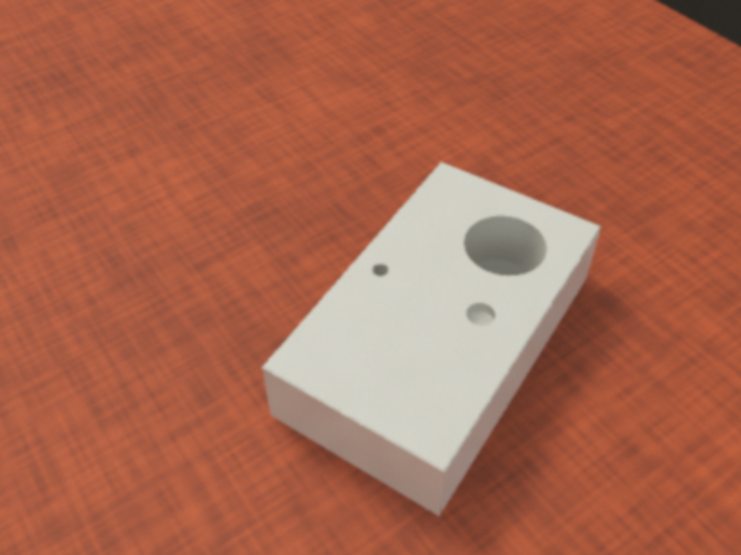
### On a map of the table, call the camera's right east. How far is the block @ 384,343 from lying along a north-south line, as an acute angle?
33°

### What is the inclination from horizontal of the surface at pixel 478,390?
0°

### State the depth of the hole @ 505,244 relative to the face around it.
22 mm

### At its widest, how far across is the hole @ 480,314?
9 mm

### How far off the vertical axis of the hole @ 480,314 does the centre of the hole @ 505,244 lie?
31 mm

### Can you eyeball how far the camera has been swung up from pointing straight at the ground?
40°

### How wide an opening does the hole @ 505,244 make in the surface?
27 mm

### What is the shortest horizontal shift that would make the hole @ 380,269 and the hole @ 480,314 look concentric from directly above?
35 mm

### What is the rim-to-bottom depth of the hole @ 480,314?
4 mm

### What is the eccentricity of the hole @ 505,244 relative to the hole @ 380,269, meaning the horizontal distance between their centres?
42 mm

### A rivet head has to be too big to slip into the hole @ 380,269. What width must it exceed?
6 mm

